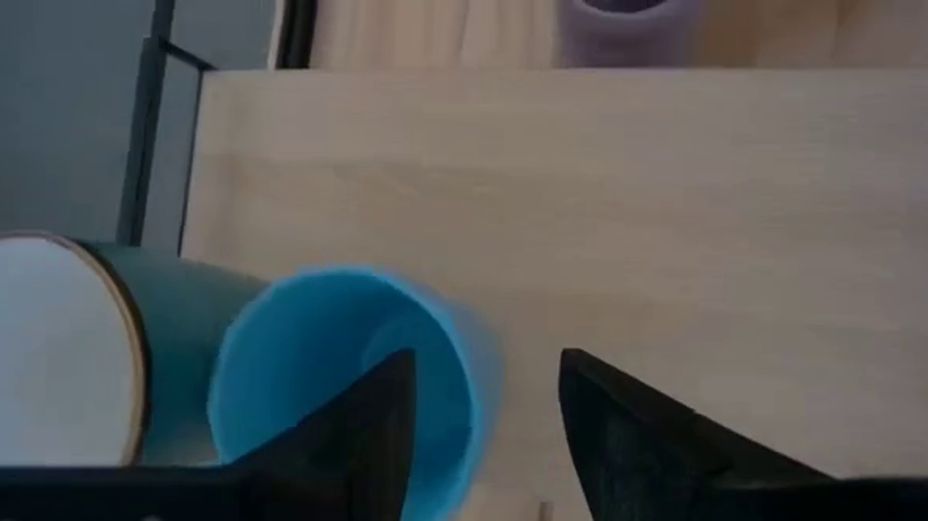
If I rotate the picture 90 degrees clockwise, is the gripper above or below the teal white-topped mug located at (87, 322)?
Below.
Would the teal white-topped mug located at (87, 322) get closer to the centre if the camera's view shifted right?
No.
